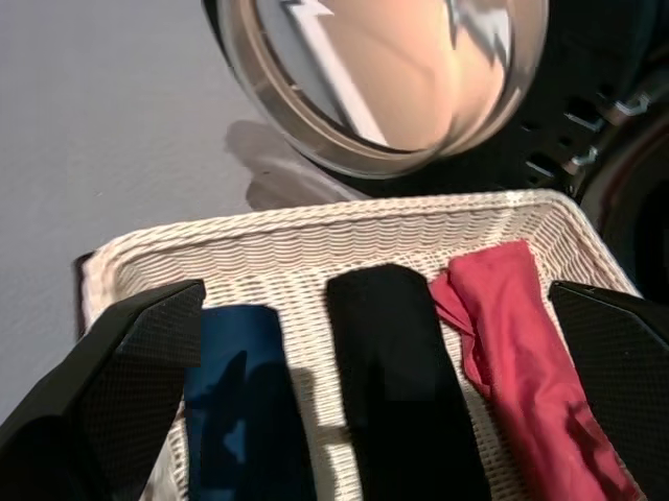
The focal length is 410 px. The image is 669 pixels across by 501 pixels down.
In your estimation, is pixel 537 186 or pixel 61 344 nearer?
pixel 537 186

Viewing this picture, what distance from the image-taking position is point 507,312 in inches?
13.92

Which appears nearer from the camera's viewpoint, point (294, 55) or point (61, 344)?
point (294, 55)

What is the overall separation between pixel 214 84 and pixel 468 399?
0.841 metres

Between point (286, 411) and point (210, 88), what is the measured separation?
81.5cm

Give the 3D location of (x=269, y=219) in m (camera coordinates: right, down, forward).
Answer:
(-0.046, -0.028, 0.295)

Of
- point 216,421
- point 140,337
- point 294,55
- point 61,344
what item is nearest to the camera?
point 140,337

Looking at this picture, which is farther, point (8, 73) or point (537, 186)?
point (8, 73)

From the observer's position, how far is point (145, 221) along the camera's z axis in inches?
29.15

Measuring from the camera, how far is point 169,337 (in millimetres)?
91

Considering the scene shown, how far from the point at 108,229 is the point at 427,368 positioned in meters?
0.650

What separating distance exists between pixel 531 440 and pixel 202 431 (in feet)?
0.819

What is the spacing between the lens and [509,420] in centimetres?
32.9

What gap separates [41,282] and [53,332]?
0.314ft

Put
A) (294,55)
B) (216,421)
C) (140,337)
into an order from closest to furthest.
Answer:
(140,337) → (216,421) → (294,55)

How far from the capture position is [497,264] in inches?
14.71

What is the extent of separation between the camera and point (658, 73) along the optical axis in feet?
1.002

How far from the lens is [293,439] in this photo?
0.277m

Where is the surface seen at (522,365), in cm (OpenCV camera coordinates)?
(15.7, 9.0, 33.8)

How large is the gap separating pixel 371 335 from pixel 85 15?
3.590 feet

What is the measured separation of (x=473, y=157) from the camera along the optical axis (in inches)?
15.97

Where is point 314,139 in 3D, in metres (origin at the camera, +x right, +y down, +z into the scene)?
(-0.021, -0.127, 0.435)

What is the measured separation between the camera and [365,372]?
1.016 feet
